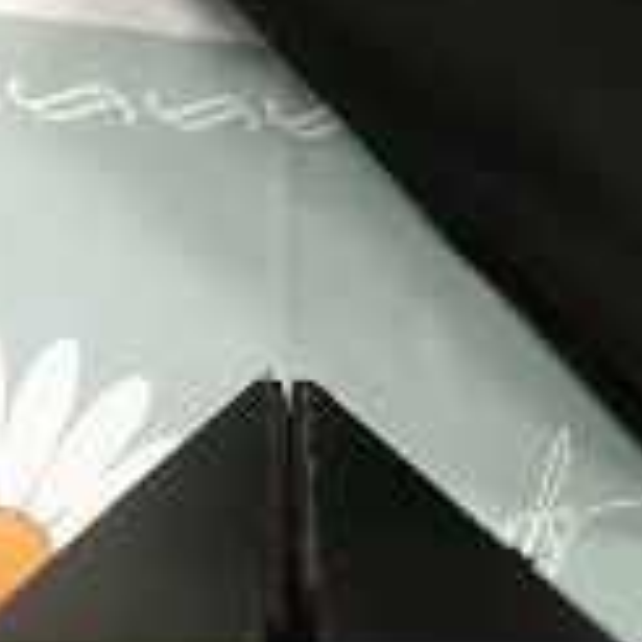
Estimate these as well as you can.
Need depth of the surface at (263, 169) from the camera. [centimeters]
32.4 cm
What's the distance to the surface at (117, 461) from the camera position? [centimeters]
30.7 cm
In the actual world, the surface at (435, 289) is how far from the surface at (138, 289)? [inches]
3.6 in
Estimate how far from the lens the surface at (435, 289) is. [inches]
14.1 in
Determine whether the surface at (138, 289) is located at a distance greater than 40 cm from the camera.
no
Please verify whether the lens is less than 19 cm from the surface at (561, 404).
no
